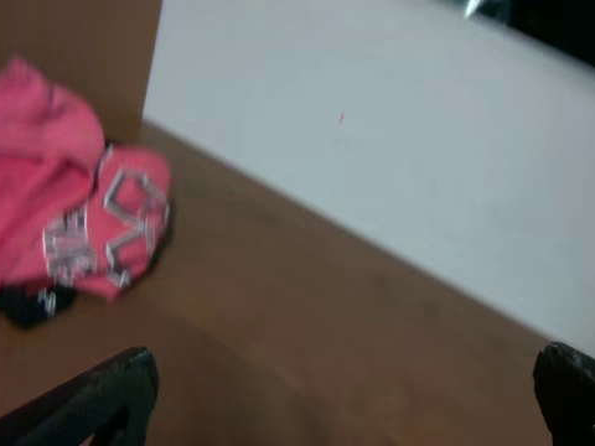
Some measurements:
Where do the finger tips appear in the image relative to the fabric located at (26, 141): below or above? below
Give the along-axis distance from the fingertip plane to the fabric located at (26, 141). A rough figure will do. 30cm
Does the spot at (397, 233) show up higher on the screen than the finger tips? yes
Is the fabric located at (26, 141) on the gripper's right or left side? left
